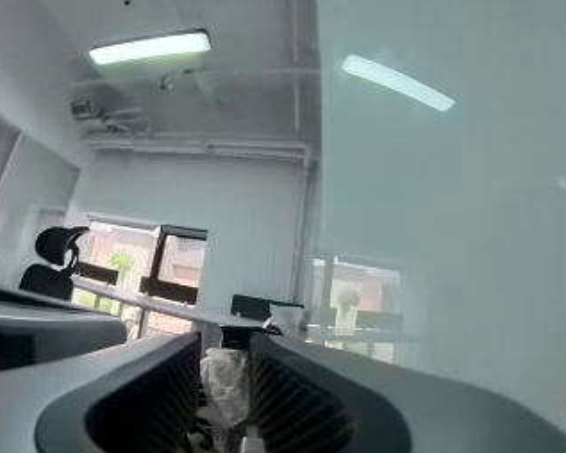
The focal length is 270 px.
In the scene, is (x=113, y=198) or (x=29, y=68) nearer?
(x=29, y=68)

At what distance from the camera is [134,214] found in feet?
11.145

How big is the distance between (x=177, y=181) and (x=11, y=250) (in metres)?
2.375

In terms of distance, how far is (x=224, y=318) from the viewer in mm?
2873

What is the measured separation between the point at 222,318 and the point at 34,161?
3.047m

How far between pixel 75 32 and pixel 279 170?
3.127 meters

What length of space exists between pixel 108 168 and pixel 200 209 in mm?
1724

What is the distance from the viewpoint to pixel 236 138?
317.4cm

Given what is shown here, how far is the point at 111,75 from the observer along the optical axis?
9.438 feet

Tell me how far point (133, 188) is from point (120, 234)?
0.714 metres

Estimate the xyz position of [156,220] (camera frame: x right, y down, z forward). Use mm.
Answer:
(-1704, -70, 3375)

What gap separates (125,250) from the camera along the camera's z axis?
3416mm

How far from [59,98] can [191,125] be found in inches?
74.61

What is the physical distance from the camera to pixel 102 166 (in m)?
3.511

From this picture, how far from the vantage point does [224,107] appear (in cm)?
341.6

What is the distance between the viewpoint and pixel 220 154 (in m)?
3.306

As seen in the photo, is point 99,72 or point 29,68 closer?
point 29,68

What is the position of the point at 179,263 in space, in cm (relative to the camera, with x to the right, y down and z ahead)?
(-135.0, 50.1, 336.8)

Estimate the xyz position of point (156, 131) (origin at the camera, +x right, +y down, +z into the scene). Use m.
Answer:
(-1.773, -1.362, 3.393)

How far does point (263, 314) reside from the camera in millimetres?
2933
